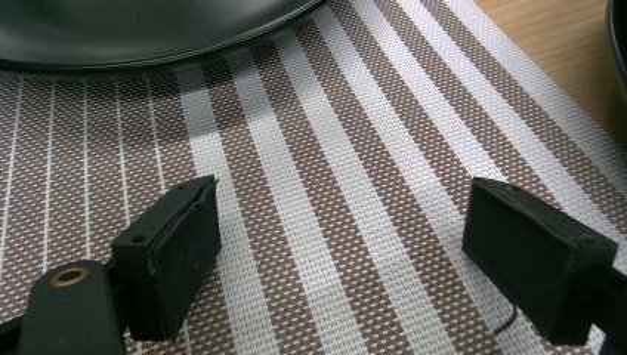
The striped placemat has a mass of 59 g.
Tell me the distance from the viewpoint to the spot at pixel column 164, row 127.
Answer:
4.9 in from the camera.
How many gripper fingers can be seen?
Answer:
Two
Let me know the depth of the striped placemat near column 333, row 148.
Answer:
It's roughly 4.7 in from the lens.
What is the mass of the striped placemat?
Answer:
59 g
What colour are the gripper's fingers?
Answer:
Black
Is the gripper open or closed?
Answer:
The gripper is open.
